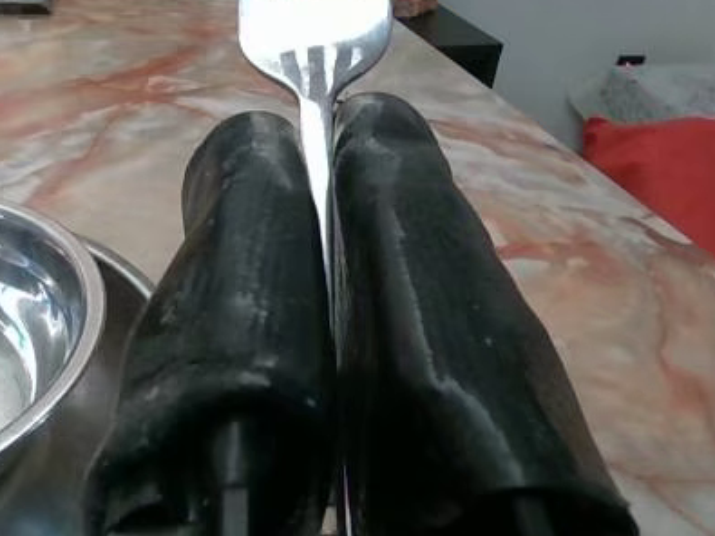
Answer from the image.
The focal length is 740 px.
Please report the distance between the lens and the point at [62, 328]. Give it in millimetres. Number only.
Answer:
227
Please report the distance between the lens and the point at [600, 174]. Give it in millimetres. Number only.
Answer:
474
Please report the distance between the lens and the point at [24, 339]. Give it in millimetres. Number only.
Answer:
236
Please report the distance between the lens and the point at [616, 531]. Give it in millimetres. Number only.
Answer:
72
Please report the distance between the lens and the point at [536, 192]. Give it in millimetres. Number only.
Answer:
437
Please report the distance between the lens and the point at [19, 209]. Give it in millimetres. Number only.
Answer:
251
